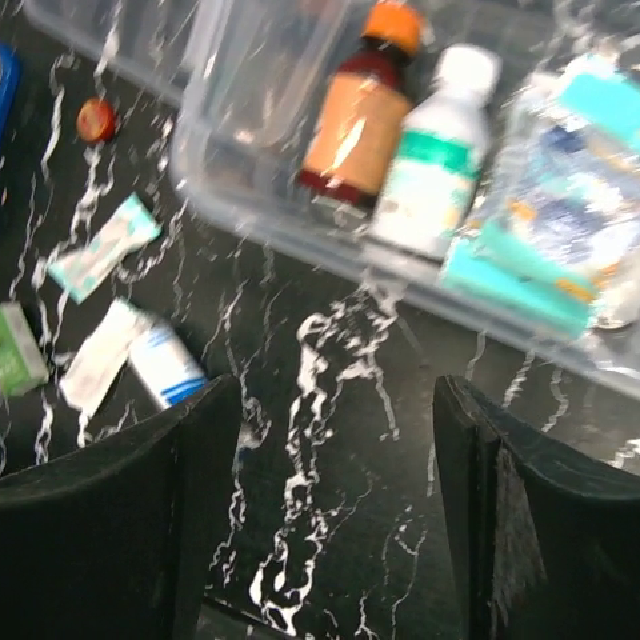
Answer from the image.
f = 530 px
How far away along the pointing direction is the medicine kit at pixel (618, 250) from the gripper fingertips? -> The medicine kit at pixel (618, 250): 3.9 in.
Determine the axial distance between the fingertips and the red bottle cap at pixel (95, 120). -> Looks like 9.6 in.
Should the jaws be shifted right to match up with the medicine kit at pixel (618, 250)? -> yes
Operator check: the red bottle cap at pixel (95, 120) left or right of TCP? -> Left, that's it.
